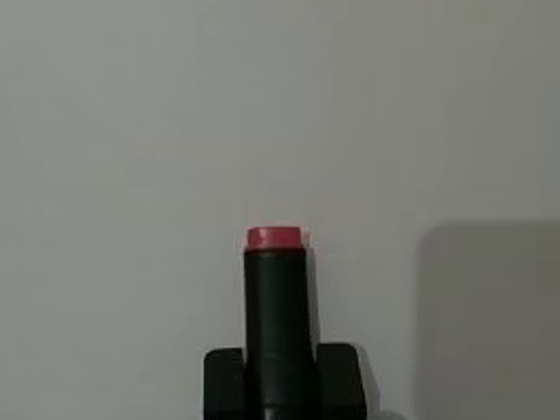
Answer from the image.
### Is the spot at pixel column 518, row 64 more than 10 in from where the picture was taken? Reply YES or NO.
NO

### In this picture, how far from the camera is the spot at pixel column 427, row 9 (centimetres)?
About 19.9 cm

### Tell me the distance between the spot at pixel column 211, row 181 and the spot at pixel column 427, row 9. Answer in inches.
About 2.6 in

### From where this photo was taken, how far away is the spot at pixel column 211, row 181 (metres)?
About 0.193 m

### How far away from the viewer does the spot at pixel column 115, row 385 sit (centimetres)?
About 18.5 cm

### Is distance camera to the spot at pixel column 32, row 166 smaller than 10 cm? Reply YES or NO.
NO

